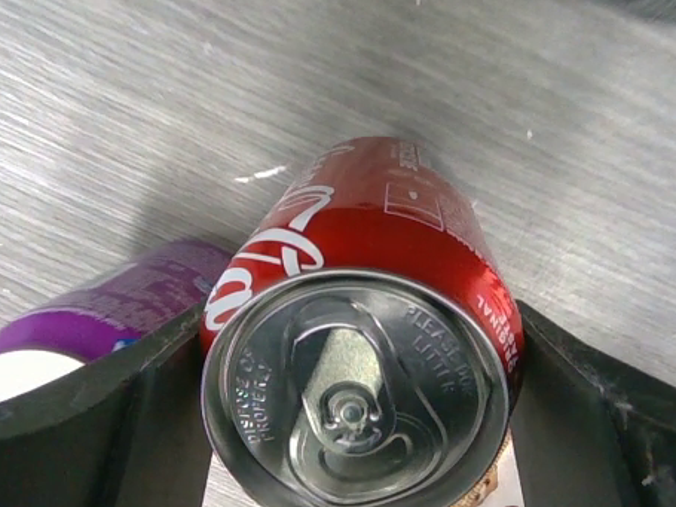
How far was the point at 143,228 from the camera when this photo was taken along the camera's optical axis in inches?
10.32

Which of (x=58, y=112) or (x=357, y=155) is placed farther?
(x=58, y=112)

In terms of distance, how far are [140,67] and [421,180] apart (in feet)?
0.518

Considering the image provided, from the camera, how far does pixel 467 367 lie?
0.324 feet

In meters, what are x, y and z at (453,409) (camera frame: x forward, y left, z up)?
(0.102, -0.020, -0.027)

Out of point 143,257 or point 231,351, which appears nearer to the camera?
point 231,351

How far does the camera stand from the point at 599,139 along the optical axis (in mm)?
230

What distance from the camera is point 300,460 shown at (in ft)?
0.349

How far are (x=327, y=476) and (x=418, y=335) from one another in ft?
0.106

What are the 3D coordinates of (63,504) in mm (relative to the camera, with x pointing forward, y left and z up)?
(72, 33, -30)

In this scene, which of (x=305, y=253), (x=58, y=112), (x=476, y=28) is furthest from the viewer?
(x=58, y=112)

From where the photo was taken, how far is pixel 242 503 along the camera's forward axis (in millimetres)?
290

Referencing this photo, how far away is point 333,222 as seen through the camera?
0.104 m

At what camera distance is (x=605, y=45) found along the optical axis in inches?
8.70

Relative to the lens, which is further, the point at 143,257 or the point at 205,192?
the point at 205,192

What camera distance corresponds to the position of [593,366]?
9.4cm

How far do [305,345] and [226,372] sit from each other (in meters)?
0.015

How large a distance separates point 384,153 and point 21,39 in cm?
17.9

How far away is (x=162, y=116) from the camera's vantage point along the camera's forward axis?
0.249 metres

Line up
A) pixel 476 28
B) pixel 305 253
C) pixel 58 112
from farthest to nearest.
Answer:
1. pixel 58 112
2. pixel 476 28
3. pixel 305 253

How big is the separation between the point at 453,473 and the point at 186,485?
0.170 feet

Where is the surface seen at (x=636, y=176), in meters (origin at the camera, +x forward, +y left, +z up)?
(0.232, -0.123, 0.032)

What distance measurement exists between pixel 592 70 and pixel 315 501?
196 mm
